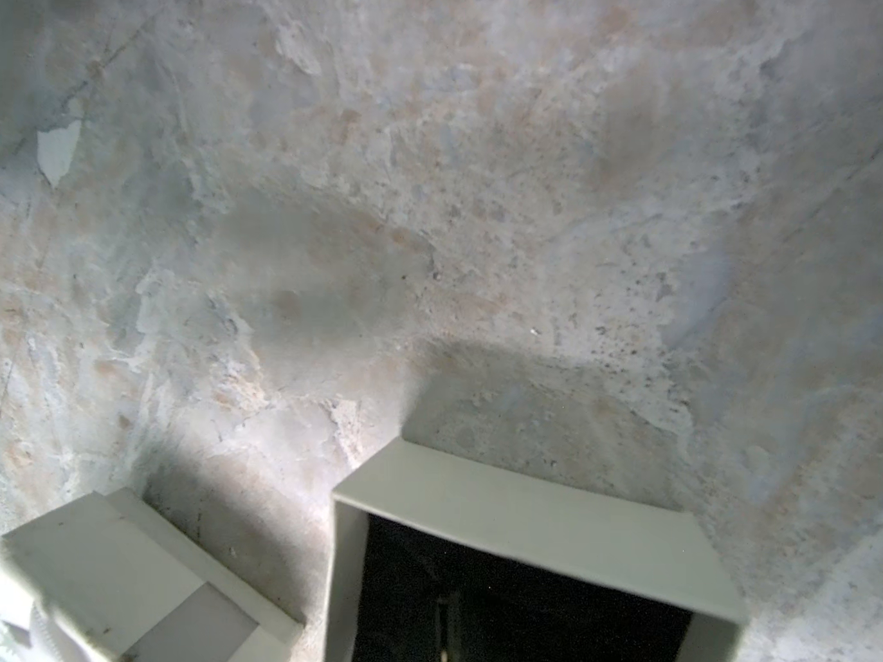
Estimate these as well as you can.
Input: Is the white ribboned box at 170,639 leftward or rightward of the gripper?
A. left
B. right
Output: A
